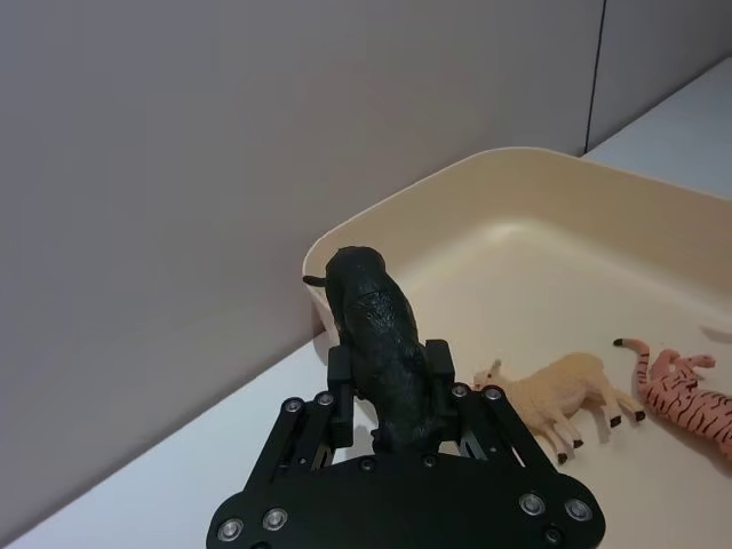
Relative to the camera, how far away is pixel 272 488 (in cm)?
11.2

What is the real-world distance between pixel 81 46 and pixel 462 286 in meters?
0.303

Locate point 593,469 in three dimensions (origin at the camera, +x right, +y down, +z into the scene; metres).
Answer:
(0.126, 0.113, 0.250)

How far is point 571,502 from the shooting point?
4.16 inches

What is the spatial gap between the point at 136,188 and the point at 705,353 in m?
0.368

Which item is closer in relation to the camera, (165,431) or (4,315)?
(4,315)

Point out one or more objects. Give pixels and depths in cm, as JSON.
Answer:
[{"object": "black animal toy", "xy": [375, 325], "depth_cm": 16.6}, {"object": "orange striped tiger toy", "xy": [686, 388], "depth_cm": 25.5}, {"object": "tan toy", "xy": [567, 388], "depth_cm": 26.5}]

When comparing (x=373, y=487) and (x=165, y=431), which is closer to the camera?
(x=373, y=487)

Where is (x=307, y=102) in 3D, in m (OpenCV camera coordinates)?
(-0.039, -0.105, 0.285)

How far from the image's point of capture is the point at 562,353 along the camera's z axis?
316 millimetres

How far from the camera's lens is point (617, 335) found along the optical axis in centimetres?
32.1

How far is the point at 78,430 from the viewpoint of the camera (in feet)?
0.909

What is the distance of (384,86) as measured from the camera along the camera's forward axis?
31.8cm

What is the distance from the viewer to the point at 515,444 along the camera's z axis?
13.8cm

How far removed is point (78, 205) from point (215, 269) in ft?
0.291

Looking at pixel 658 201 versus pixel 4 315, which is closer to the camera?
pixel 4 315

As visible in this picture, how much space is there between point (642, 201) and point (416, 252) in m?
0.178

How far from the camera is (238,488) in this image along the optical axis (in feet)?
0.914
